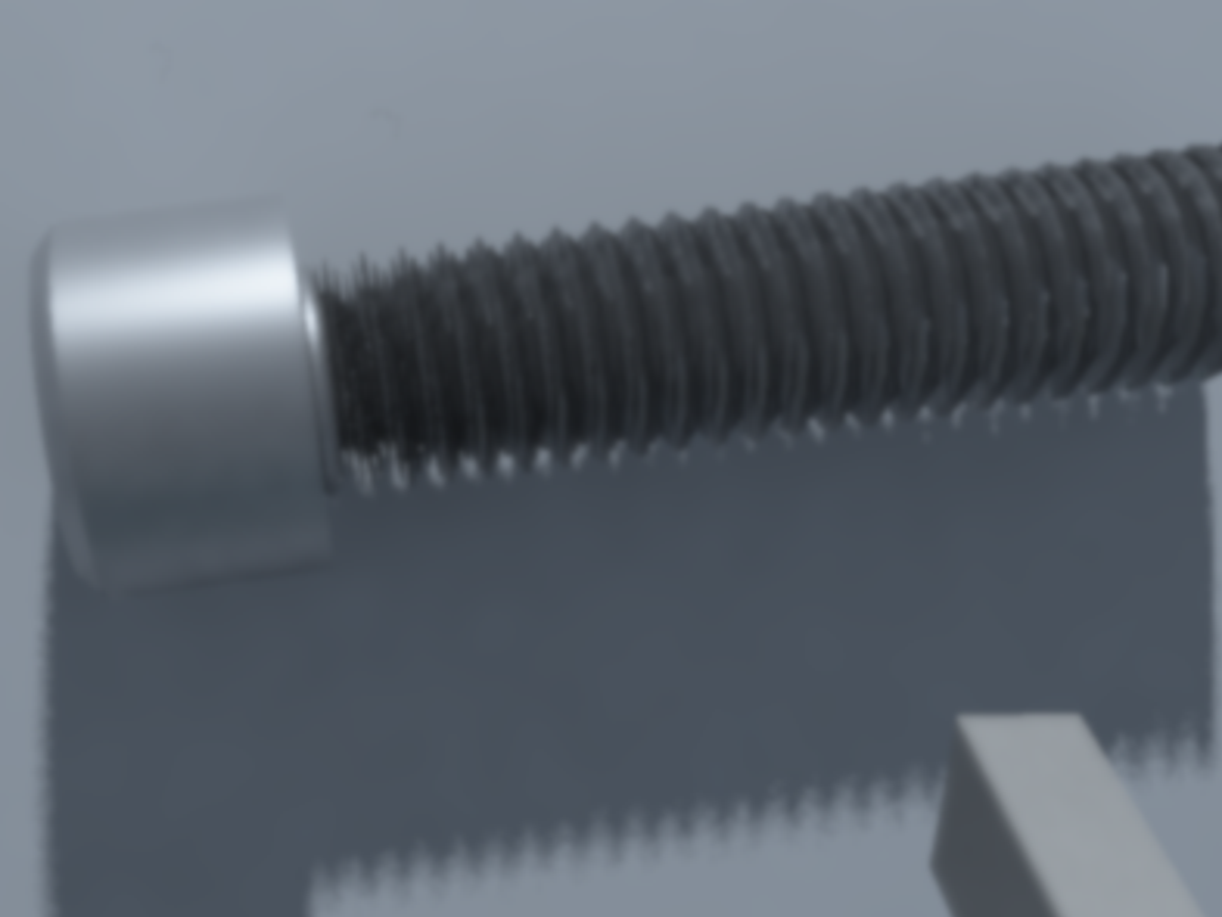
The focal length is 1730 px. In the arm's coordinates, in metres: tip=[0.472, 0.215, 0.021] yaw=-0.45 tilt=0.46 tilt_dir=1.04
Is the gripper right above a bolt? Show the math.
Bolt: pixel (642, 334)
Where the gripper would land: (338, 679)
Error right in the image ~ 0.023 m
Error up in the image ~ 0.031 m
Image right, in the arm's axes = (cos(yaw), sin(yaw)) = (cos(-0.45), sin(-0.45)) = (0.900, -0.435)
Image up, in the arm's axes = (-sin(yaw), cos(yaw)) = (0.435, 0.900)
Move = error right * image right + error up * image up = 0.023 * (0.900, -0.435) + 0.031 * (0.435, 0.900) = (0.034, 0.018) m
New position = tip + move = (0.472, 0.215) + (0.034, 0.018) = (0.506, 0.233) m
Length of the move = sqrt(0.034**2 + 0.018**2) = 0.038 m
Lined up (within 0.02 m)? 0.038 >= 0.02, so no
